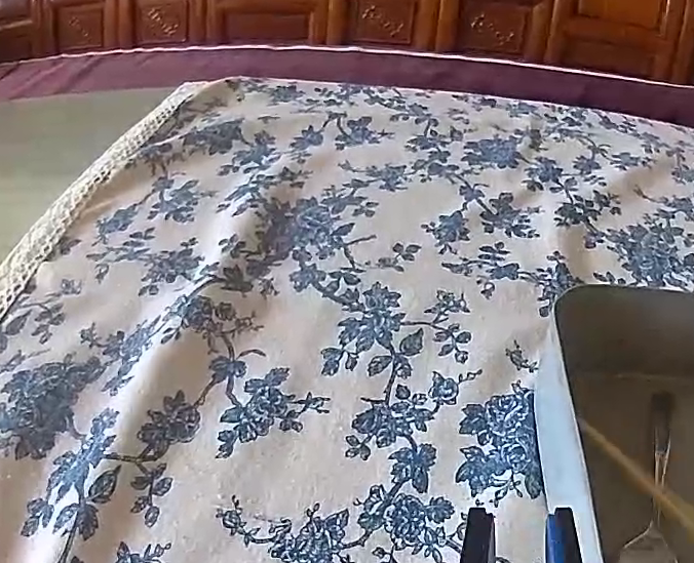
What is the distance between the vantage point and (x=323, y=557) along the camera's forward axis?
219mm

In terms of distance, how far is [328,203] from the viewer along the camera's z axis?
436mm

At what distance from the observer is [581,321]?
269mm

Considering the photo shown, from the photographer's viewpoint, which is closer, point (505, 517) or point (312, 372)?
point (505, 517)

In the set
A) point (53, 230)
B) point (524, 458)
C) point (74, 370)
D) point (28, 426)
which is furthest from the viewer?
point (53, 230)

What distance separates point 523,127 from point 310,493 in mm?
425

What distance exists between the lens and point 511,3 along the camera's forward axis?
1.149m

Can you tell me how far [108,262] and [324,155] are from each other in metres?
0.194

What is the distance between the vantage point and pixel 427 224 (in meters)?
0.412

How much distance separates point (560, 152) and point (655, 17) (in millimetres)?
835

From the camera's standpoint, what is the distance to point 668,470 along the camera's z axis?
0.785 ft

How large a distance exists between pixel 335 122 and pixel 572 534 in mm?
479

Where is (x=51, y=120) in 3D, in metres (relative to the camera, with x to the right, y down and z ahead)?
(-0.324, -0.176, 0.611)

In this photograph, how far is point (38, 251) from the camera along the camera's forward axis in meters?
0.398

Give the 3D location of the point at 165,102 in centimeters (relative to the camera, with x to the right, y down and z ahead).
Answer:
(-19.1, -18.3, 61.1)

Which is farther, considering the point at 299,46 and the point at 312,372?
the point at 299,46

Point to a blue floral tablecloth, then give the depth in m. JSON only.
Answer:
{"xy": [277, 330], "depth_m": 0.326}

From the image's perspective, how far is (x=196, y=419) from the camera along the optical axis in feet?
0.912
